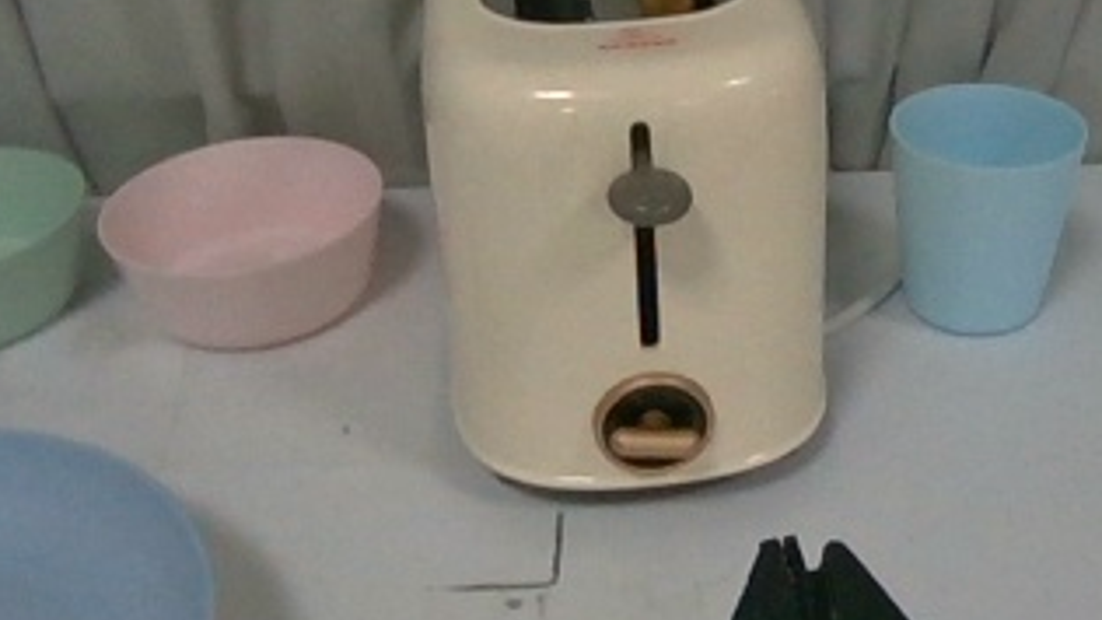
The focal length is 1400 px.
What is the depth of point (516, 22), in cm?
43.4
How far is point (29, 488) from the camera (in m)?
0.47
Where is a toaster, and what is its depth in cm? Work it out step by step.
Location: (627, 166)
Endpoints: (432, 182), (823, 182)
Apparent size = 823 − 432 = 391 px
True size ≈ 12.4 cm
Distance = focal length × true size / apparent size = 1400 × 12.4 / 391 = 44.4 cm
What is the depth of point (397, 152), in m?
0.66
